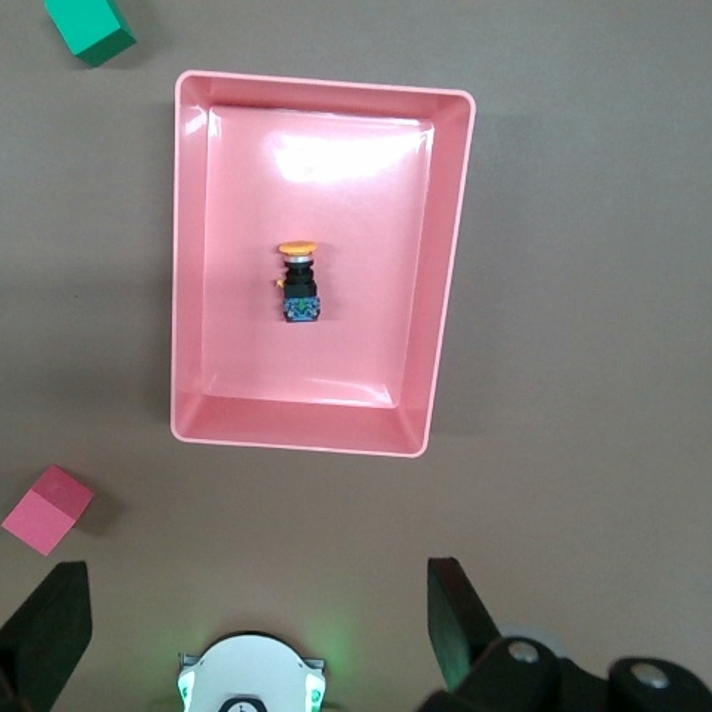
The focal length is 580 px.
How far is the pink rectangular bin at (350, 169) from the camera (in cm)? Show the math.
True span ≈ 24.3 cm
Edges: (175, 255), (449, 275)
Span in the image = sqrt((449 - 175)^2 + (275 - 255)^2) = 275 px
Distance from the camera = focal length * true span / span in the image = 580 * 24.3 / 275 = 51.3 cm
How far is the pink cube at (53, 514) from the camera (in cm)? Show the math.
True span ≈ 5.9 cm
Edges: (27, 493), (70, 528)
Span in the image = sqrt((70 - 27)^2 + (528 - 493)^2) = 55 px
Distance from the camera = focal length * true span / span in the image = 580 * 5.9 / 55 = 62.2 cm
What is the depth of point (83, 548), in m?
0.69
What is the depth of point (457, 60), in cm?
53.8
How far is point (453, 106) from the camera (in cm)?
48.0
